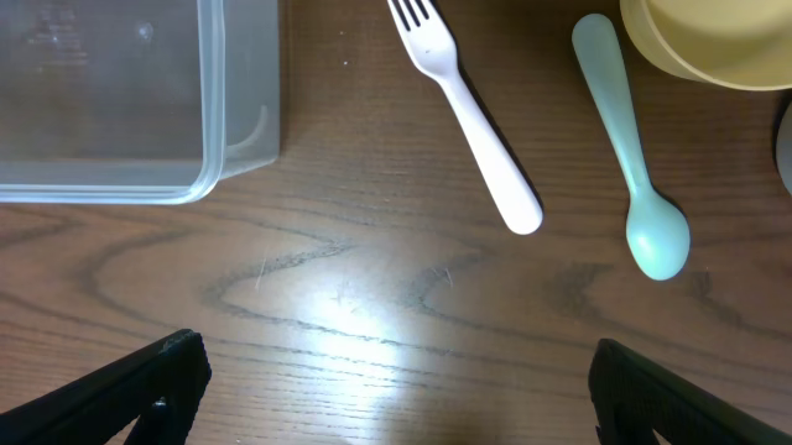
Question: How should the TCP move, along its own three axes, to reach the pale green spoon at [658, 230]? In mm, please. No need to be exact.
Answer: Right by 153 millimetres; down by 30 millimetres; forward by 137 millimetres.

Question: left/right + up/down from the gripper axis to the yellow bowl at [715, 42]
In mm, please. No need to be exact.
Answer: Right by 173 millimetres; up by 70 millimetres.

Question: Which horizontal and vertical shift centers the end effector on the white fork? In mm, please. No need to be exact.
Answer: Right by 17 millimetres; up by 74 millimetres.

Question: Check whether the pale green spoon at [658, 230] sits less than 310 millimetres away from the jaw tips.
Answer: Yes.

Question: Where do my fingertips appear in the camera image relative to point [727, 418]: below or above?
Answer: Above.

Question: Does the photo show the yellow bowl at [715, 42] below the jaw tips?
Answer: No.

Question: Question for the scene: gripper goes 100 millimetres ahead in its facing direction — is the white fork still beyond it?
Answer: Yes.

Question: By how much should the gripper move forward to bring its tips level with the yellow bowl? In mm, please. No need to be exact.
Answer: About 164 millimetres.

